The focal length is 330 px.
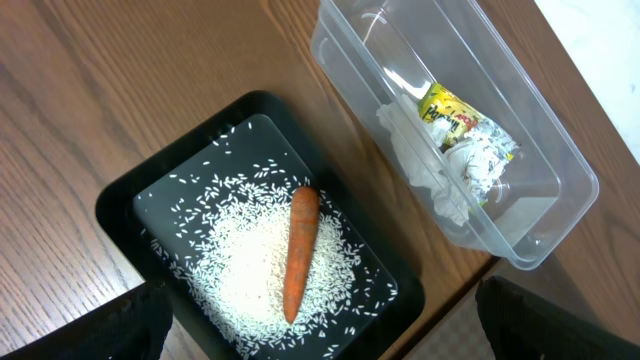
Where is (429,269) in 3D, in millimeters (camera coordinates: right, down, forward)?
(121, 100, 367)

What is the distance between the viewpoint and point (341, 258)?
1.118 feet

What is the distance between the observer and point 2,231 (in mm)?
278

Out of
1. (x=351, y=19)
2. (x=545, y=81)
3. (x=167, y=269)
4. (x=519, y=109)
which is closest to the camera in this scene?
(x=167, y=269)

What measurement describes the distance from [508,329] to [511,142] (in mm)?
329

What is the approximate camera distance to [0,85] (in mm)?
290

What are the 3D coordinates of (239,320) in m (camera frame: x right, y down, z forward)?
(-0.080, 0.134, 0.311)

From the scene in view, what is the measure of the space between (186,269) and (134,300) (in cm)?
24.6

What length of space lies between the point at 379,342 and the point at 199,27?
374 millimetres

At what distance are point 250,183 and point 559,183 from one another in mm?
323

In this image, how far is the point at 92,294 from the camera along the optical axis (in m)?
0.288

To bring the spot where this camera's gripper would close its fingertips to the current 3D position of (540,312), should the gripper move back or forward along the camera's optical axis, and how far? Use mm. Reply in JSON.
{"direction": "back", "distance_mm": 25}

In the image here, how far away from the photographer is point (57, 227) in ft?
0.942

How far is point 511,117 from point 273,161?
255mm

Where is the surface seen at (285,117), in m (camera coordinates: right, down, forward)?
(-0.038, -0.065, 0.335)

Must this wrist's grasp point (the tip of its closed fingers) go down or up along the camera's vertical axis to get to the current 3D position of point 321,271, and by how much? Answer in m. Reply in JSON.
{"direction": "down", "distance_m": 0.059}

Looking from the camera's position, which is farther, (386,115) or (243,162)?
(243,162)

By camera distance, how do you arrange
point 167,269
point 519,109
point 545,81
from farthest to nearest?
point 545,81 → point 519,109 → point 167,269

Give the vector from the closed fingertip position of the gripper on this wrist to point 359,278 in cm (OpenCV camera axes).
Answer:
(4.0, 6.9, 24.8)

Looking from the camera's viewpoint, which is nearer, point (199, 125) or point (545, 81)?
point (199, 125)

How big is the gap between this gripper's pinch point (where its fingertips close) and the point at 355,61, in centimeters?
23.9

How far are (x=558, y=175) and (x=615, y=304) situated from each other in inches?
9.27

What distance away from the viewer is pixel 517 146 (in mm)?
355

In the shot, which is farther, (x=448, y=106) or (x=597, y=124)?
(x=597, y=124)

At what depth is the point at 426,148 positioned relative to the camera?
0.284 meters

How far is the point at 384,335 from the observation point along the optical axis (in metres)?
0.331

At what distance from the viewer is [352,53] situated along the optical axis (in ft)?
0.929
